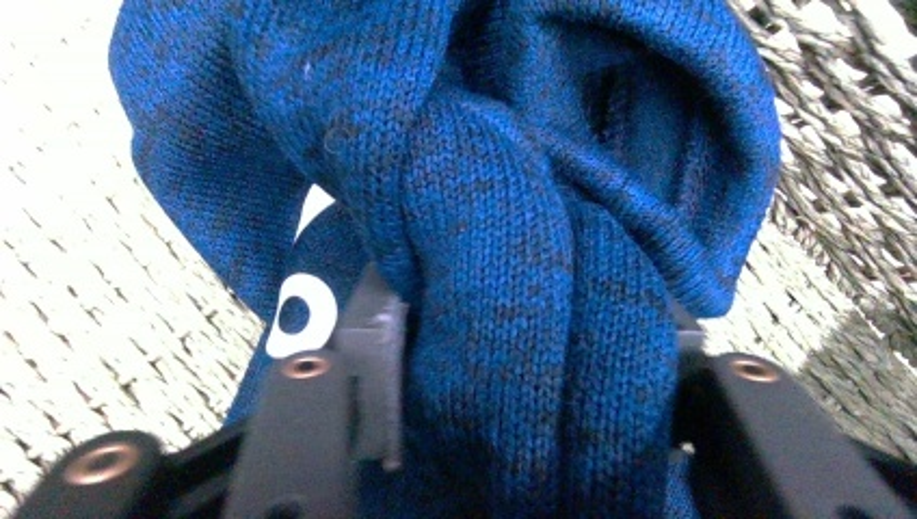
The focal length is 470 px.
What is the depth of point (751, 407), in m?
0.062
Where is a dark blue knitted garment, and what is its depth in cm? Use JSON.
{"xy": [537, 137], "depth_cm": 8.2}
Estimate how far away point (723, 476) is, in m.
0.061
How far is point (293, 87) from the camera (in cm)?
7.7
